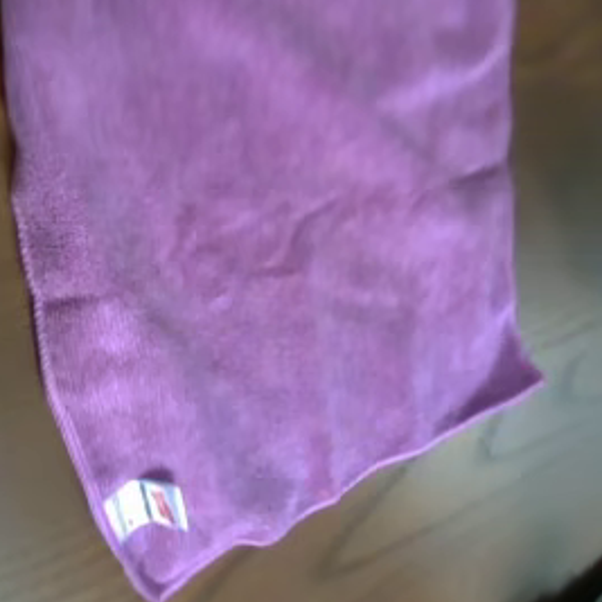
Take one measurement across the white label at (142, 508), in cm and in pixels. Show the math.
Actual size ~ 3.1 cm
Edges: (107, 514), (180, 502)
Apparent size = sqrt((180 - 107)**2 + (514 - 502)**2) = 74 px
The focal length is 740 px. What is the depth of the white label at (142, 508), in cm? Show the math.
Distance = focal length * actual size / apparent size = 740 * 3.1 / 74 = 31.0 cm
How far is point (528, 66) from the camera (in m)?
0.41
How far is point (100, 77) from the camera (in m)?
0.26
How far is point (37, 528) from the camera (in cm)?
28.3
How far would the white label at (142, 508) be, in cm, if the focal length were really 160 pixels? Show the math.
Distance = focal length * actual size / apparent size = 160 * 3.1 / 74 = 6.7 cm
